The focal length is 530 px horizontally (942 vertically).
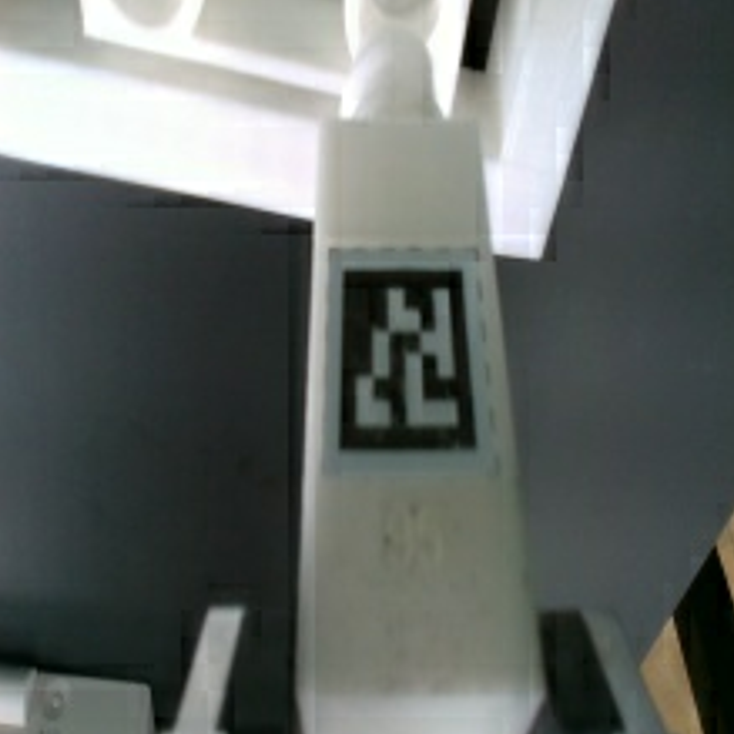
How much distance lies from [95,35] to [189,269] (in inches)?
2.85

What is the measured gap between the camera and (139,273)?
0.22 meters

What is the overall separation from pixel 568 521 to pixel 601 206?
120 millimetres

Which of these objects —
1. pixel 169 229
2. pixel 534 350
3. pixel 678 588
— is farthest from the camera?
pixel 678 588

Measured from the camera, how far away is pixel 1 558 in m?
0.30

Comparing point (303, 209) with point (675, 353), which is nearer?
point (303, 209)

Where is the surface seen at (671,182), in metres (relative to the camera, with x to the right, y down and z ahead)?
(0.116, -0.040, 0.201)

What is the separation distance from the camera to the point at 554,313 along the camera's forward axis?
227mm

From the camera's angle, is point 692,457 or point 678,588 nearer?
point 692,457

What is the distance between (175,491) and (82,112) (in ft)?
0.47

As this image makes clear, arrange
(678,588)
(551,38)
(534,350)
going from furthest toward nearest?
(678,588)
(534,350)
(551,38)

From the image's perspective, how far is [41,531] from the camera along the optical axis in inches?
11.27

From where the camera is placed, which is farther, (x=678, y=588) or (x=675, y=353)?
(x=678, y=588)

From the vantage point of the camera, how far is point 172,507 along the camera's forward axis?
0.28 m

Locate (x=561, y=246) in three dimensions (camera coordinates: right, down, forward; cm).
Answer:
(7.8, -2.7, 21.3)

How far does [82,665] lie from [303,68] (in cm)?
29.8

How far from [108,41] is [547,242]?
16.0 centimetres

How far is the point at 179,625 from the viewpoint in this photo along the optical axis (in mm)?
329

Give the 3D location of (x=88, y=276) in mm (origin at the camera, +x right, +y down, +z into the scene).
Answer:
(-112, -21, 216)

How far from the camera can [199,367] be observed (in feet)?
0.78

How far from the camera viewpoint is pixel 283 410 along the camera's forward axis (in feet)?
0.82

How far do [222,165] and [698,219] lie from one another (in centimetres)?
18.1

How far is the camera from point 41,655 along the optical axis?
0.34 metres
